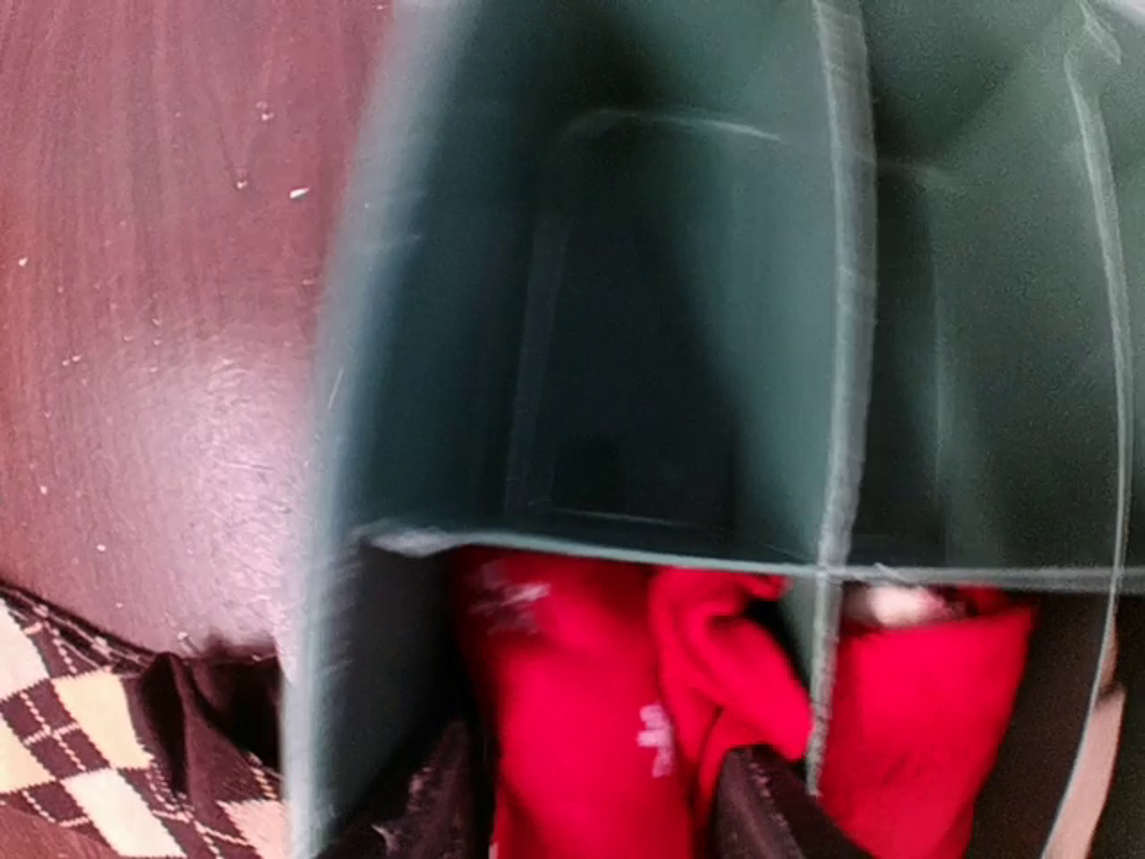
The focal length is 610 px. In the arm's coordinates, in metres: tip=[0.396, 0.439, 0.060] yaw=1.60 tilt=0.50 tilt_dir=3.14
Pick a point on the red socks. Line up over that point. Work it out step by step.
Red socks: at (573, 716)
Spot straight below the gripper: (590, 752)
Gap right in the image ≈ -0.003 m
Gap up in the image ≈ 0.013 m
Image right, in the arm's axes = (cos(yaw), sin(yaw)) = (cos(1.60), sin(1.60)) = (-0.029, 1.000)
Image up, in the arm's axes = (-sin(yaw), cos(yaw)) = (-1.000, -0.029)
Move = gap right · image right + gap up · image up = -0.003 · (-0.029, 1.000) + 0.013 · (-1.000, -0.029) = (-0.013, -0.003) m
Target = tip + move = (0.396, 0.439) + (-0.013, -0.003) = (0.383, 0.436) m
Length of the move = √((-0.013)² + (-0.003)²) = 0.013 m
Lined up before the move (within 0.02 m)? 0.013 < 0.02, so yes
